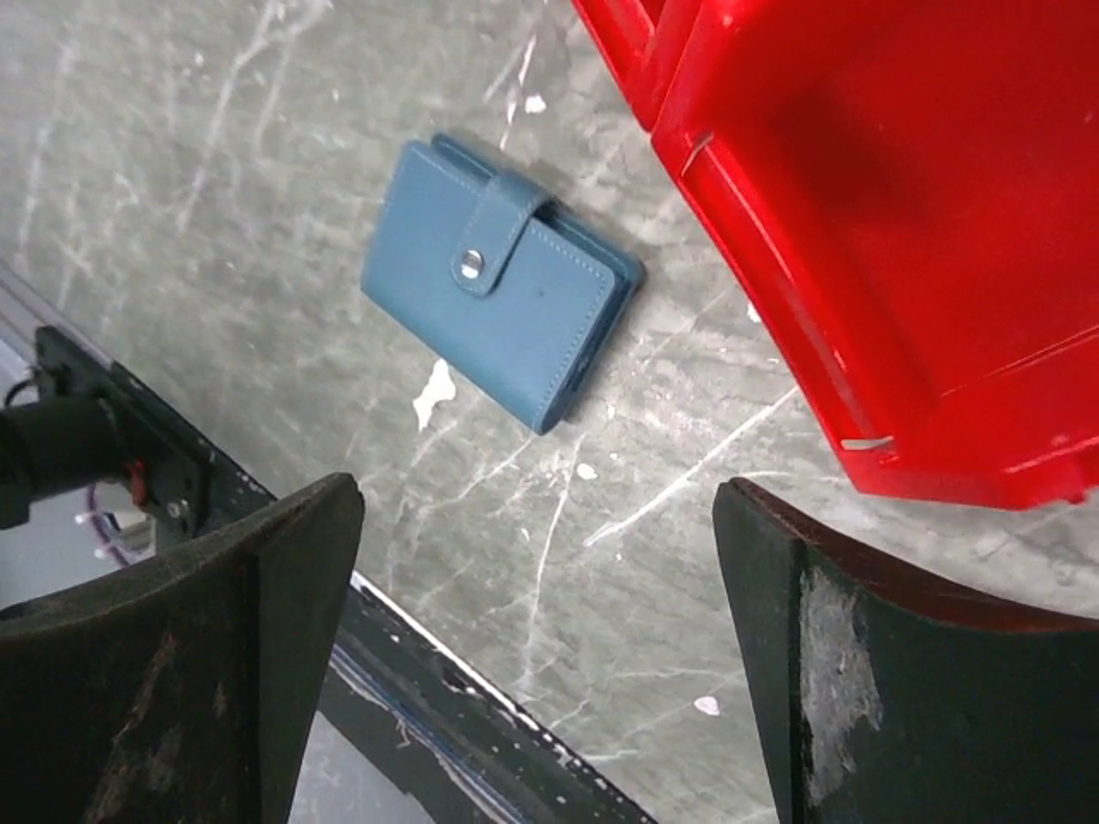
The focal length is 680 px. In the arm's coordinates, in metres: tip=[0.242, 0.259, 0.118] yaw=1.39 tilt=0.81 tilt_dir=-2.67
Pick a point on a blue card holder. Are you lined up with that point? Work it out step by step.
Blue card holder: pixel (517, 292)
Going straight down, the gripper lands at: (718, 386)
Offset right in the image ≈ -0.071 m
Offset up in the image ≈ 0.030 m
Image right, in the arm's axes = (cos(yaw), sin(yaw)) = (cos(1.39), sin(1.39)) = (0.180, 0.984)
Image up, in the arm's axes = (-sin(yaw), cos(yaw)) = (-0.984, 0.180)
Move = offset right × image right + offset up × image up = -0.071 × (0.180, 0.984) + 0.030 × (-0.984, 0.180) = (-0.042, -0.064) m
New position = tip + move = (0.242, 0.259) + (-0.042, -0.064) = (0.200, 0.195) m
Length of the move = √((-0.042)² + (-0.064)²) = 0.077 m
Lined up (within 0.02 m)? 0.077 ≥ 0.02, so no
